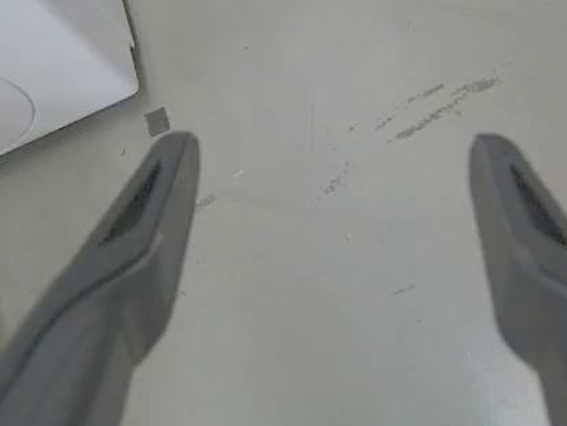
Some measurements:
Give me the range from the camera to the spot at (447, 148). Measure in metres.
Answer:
It's about 0.438 m away.
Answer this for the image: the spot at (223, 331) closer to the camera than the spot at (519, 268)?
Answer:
Nope
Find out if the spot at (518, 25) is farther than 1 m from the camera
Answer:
Nope
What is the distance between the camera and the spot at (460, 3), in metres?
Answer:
It's 0.464 m away.
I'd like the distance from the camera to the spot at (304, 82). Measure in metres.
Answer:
Close to 0.479 m.
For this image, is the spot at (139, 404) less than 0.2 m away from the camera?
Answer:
Nope
